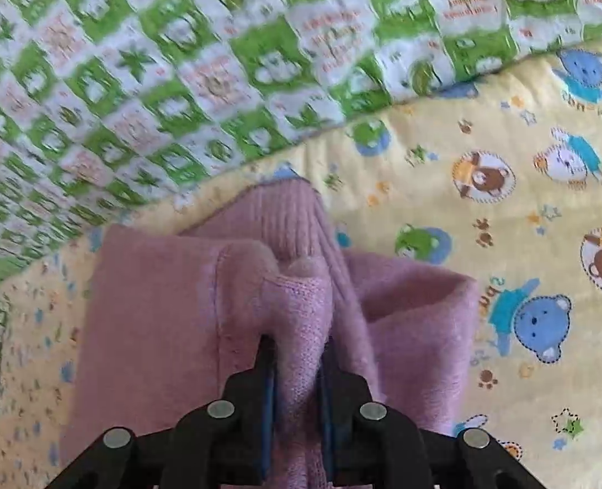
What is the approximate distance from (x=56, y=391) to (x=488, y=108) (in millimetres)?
489

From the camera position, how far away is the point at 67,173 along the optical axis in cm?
26.5

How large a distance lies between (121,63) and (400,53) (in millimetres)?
171

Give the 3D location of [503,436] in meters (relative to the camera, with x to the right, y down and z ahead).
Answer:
(0.078, 0.072, 0.096)

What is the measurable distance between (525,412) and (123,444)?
0.431ft

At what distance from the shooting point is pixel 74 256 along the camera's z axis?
1.146ft

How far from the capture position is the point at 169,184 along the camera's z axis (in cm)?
28.3

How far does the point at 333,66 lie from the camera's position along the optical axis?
0.170 meters

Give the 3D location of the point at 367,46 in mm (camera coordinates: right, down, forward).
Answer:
(36, -107, 158)

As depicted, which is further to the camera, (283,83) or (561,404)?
(283,83)

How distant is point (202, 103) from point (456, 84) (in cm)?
15.7

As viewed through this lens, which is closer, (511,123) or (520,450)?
(520,450)

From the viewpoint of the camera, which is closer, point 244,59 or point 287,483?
point 287,483

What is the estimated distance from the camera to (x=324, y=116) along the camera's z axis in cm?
20.1

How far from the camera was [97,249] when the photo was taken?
1.028ft

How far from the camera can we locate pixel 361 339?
0.125m

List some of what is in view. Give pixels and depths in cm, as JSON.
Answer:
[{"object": "bear-print bed sheet", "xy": [573, 236], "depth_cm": 11.1}]

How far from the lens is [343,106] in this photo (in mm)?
194
